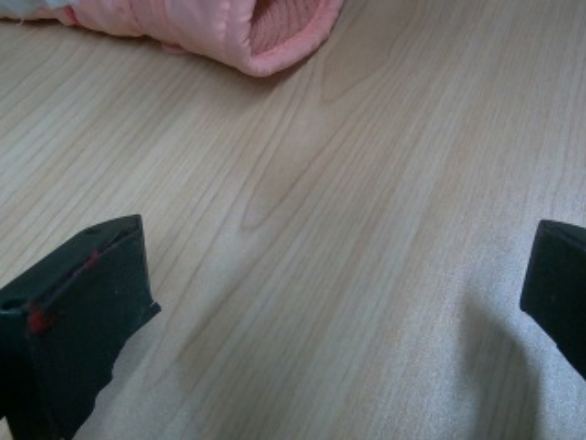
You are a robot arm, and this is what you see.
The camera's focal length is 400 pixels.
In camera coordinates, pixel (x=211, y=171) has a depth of 137mm.
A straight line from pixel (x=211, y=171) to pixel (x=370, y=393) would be 85mm long.
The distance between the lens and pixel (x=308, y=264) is 115mm.
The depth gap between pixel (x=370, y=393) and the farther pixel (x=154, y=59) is 74mm.
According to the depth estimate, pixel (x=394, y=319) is 105mm from the camera.
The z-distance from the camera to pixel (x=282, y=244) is 119mm.
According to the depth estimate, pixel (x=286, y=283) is 113mm from the camera.
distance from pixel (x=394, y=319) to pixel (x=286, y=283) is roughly 31mm
